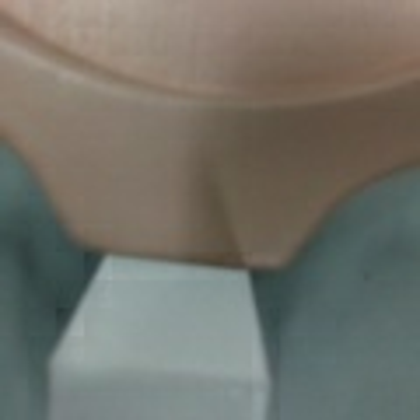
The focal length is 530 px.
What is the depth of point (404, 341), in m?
0.09
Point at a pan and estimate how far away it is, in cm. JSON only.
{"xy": [211, 131], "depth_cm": 6.5}
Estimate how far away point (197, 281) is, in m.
0.07
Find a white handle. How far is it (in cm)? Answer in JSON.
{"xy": [162, 344], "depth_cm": 5.0}
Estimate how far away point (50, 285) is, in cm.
8.8
